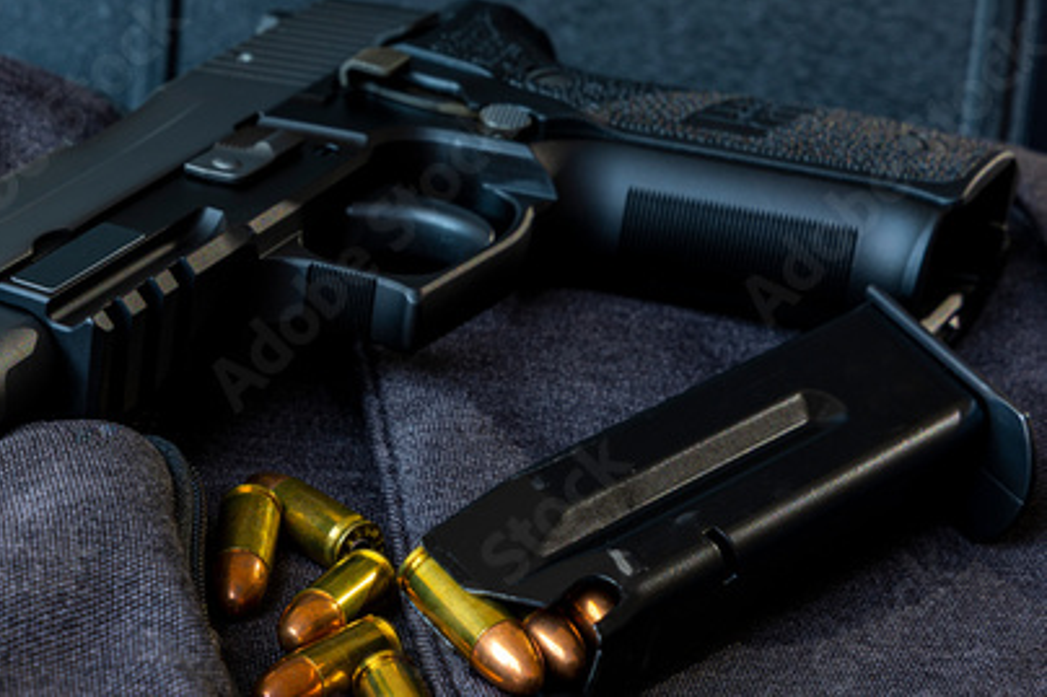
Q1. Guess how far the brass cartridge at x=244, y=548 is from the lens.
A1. 39.4 cm

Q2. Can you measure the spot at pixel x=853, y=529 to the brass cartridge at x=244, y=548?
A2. 10.5 cm

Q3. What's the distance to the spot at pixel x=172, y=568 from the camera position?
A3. 37.0 cm

